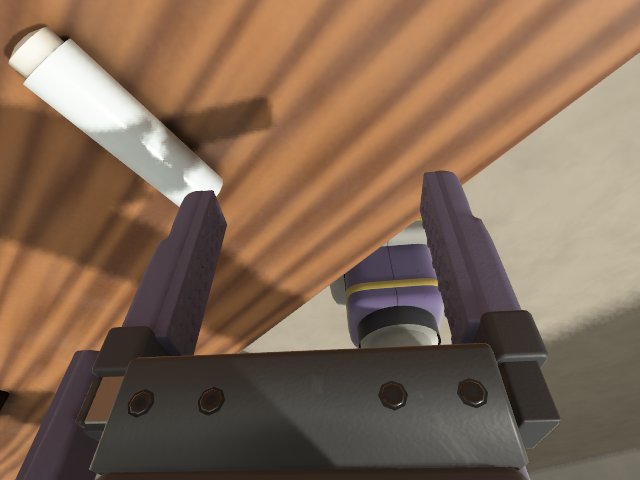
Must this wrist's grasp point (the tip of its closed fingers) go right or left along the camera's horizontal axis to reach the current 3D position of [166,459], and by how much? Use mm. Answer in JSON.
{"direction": "left", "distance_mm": 24}

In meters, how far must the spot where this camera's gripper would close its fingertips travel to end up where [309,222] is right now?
0.12

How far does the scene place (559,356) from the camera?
7.382 feet

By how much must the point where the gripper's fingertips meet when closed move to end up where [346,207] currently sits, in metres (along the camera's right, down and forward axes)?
(0.017, -0.007, 0.111)

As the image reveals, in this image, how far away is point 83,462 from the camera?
4.37 inches

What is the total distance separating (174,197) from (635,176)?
160.4cm

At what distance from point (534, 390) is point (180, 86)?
18.7cm

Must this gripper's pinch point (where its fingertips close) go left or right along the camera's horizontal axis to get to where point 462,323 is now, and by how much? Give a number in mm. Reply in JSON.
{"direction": "right", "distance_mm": 33}

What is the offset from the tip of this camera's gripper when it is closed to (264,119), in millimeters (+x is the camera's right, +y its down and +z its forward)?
(-29, -49, 67)

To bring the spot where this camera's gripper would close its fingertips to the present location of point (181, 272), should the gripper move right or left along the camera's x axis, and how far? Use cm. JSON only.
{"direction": "left", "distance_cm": 3.7}

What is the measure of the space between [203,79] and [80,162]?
0.09m

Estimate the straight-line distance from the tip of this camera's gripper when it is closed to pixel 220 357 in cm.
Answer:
7.1

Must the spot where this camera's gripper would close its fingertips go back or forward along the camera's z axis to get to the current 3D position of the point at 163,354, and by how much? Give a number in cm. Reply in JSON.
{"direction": "back", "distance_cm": 3.7}

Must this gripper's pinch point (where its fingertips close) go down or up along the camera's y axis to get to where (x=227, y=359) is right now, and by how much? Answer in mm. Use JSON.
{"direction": "down", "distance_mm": 36}

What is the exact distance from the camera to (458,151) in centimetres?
21.2

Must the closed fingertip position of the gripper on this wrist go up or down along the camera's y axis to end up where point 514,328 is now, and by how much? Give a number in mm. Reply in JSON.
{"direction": "down", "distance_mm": 32}

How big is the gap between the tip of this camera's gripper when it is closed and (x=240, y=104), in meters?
0.09

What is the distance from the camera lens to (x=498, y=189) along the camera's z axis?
1.32 metres

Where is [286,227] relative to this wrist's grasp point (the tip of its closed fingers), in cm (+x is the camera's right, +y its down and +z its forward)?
(-2.2, 0.5, 12.3)

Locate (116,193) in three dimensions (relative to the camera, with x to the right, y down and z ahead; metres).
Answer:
(-0.124, -0.028, 0.230)
